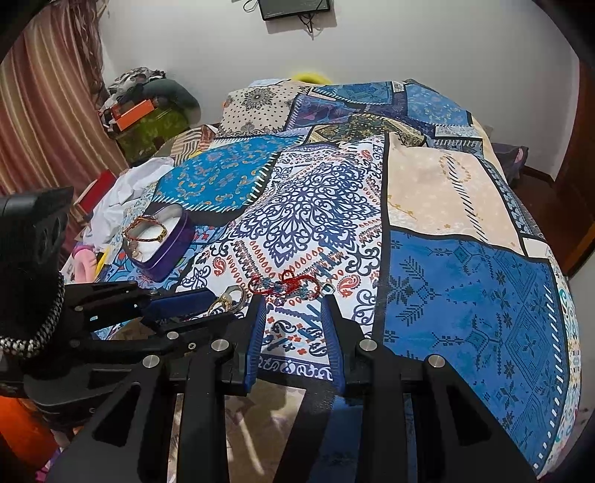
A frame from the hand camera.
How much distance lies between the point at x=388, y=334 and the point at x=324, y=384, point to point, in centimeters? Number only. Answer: 4.8
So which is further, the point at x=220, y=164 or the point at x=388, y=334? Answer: point at x=220, y=164
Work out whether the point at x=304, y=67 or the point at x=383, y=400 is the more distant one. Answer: point at x=304, y=67
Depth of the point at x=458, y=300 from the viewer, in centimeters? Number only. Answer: 12.5
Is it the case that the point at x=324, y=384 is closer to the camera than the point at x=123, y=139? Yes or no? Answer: yes
